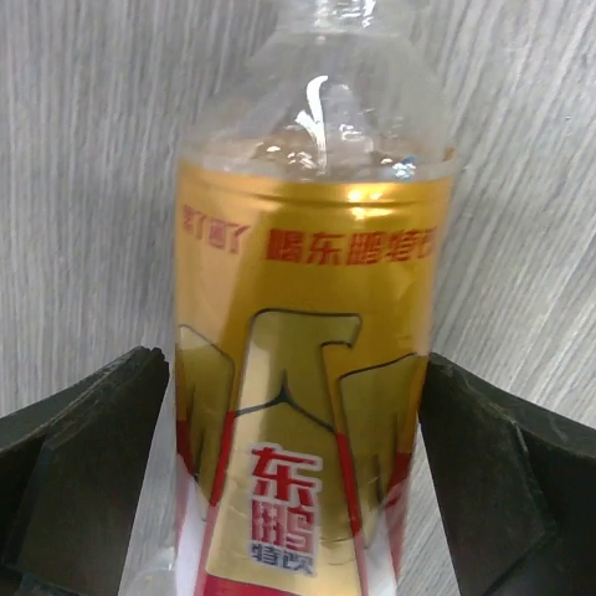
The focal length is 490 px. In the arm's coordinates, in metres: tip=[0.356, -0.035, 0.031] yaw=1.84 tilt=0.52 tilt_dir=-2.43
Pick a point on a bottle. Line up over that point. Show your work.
Bottle: pixel (316, 168)
Where the gripper would land: (288, 360)
Error right in the picture: about 0.014 m
Error up in the picture: about 0.063 m
Picture right, in the arm's axes = (cos(yaw), sin(yaw)) = (cos(1.84), sin(1.84)) = (-0.266, 0.964)
Picture up, in the arm's axes = (-sin(yaw), cos(yaw)) = (-0.964, -0.266)
Move = error right * picture right + error up * picture up = 0.014 * (-0.266, 0.964) + 0.063 * (-0.964, -0.266) = (-0.064, -0.003) m
Target = tip + move = (0.356, -0.035) + (-0.064, -0.003) = (0.292, -0.038) m
Distance to move = sqrt((-0.064)^2 + (-0.003)^2) = 0.064 m
Lined up before moving (within 0.02 m)? 0.064 >= 0.02, so no
